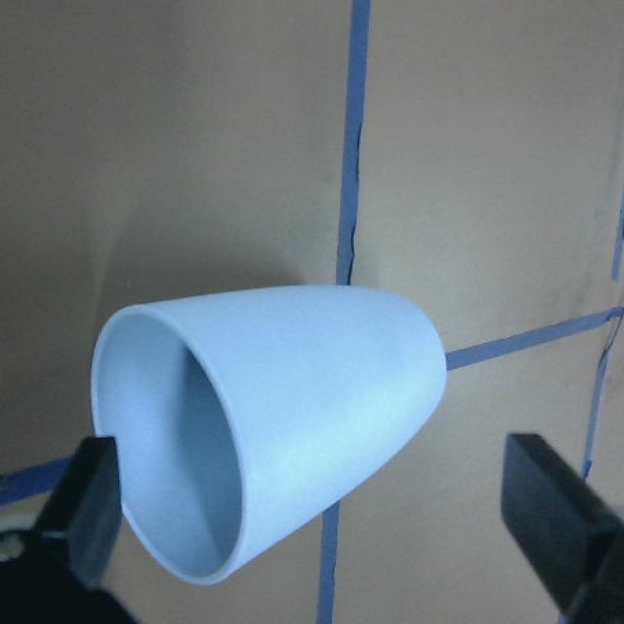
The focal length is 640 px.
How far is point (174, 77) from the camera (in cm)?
20.6
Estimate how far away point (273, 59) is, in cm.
22.7
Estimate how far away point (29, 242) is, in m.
0.189
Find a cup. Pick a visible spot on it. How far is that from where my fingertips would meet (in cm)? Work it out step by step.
Where the fingertips would meet: pixel (309, 448), depth: about 15.9 cm
Cup: pixel (250, 405), depth: about 15.6 cm
Forward = object depth - fingertip depth = 15.6 - 15.9 = -0.3 cm
Right of the fingertips: about -1.5 cm
Down from the fingertips: about -1.1 cm
Straight-line distance = sqrt(forward^2 + right^2 + down^2) = sqrt((-0.3)^2 + (-1.5)^2 + (-1.1)^2) = 1.9 cm
